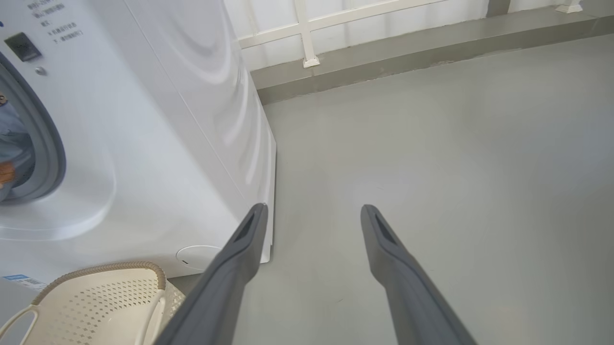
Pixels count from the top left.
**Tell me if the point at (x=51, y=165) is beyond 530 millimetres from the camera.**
No.

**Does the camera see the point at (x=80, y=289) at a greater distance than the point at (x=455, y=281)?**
Yes.

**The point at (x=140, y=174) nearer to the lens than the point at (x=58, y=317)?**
Yes.

